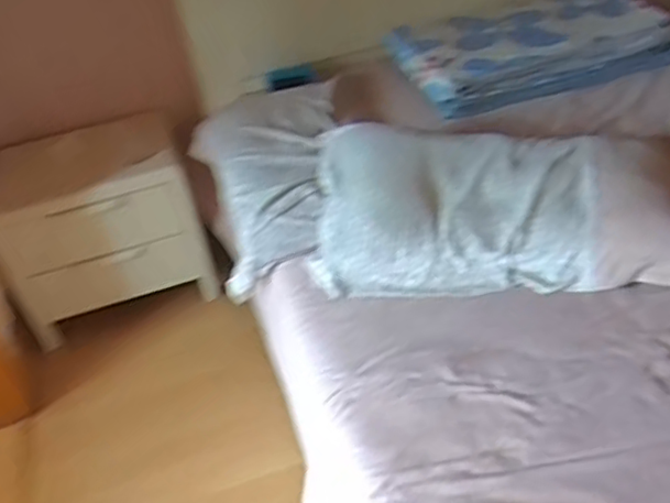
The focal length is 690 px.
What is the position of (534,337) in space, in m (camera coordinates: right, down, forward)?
(0.331, 0.143, 1.138)

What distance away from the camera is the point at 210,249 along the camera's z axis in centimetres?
192.5

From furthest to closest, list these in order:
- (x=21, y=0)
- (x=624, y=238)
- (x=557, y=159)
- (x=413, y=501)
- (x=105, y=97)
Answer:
(x=105, y=97)
(x=21, y=0)
(x=557, y=159)
(x=624, y=238)
(x=413, y=501)

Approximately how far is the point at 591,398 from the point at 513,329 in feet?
0.675

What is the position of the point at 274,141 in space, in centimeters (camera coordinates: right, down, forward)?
(-13.3, -24.2, 151.9)

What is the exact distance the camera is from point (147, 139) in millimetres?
1966

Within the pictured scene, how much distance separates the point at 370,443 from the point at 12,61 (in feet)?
4.505

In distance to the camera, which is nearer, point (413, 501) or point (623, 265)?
point (413, 501)

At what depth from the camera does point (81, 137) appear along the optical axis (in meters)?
1.911

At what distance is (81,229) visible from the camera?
1851 millimetres

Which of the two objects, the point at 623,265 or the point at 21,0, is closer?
the point at 623,265

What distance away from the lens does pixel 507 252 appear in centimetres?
119.5

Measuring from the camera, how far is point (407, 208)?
49.53 inches

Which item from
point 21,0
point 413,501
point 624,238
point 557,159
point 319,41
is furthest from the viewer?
point 319,41

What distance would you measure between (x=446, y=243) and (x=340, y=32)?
44.81 inches

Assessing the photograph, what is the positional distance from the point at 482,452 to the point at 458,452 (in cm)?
3.5

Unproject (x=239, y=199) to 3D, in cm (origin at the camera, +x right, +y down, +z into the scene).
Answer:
(-20.2, -10.9, 145.7)

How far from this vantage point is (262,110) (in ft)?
5.283

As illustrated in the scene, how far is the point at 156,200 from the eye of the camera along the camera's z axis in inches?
72.89

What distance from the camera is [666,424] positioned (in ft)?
3.038

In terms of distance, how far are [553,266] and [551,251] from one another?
0.027 m

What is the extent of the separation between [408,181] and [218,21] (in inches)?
33.89

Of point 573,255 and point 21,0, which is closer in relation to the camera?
point 573,255
